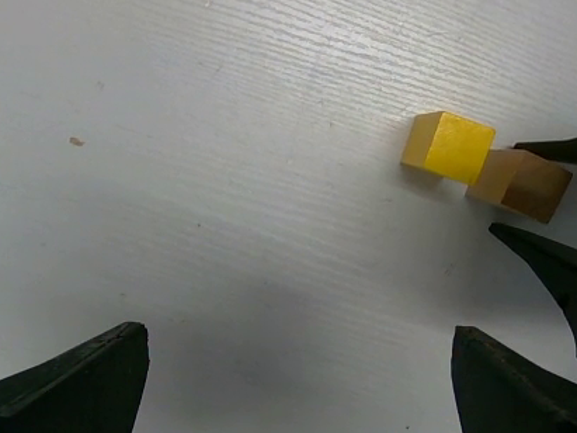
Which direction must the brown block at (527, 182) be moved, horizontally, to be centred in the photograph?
left

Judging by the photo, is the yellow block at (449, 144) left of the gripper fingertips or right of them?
right

